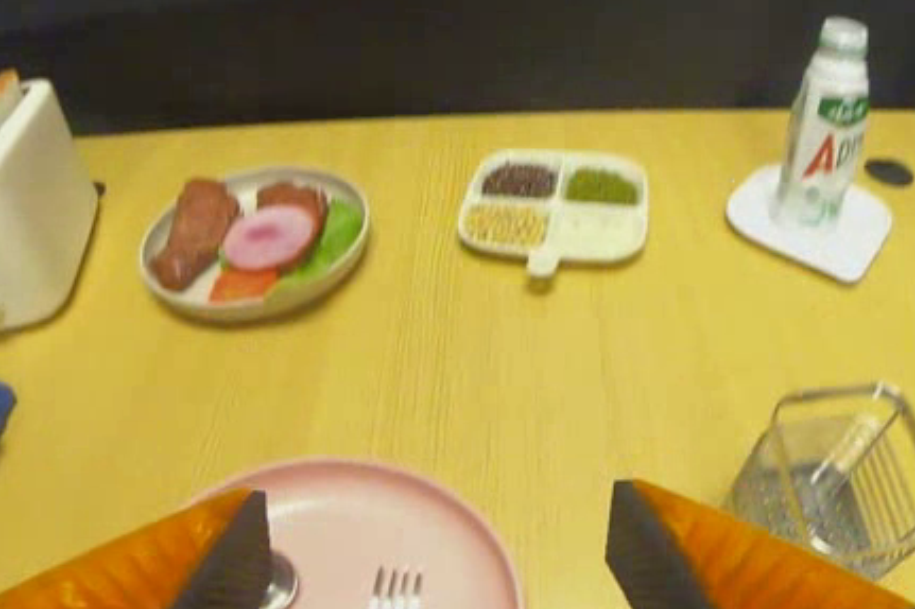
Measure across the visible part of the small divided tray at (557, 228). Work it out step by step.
Real span: about 15.6 cm
Opposite edges: (459, 213), (648, 213)
Apparent span = 648 - 459 = 189 px
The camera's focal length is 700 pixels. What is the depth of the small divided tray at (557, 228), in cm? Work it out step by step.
Distance = focal length * real span / apparent span = 700 * 15.6 / 189 = 57.8 cm
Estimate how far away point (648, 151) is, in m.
0.653
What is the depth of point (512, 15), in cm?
69.0
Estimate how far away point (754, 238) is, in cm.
51.4
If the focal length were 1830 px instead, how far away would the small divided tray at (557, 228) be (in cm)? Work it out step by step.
Distance = focal length * real span / apparent span = 1830 * 15.6 / 189 = 151.0 cm
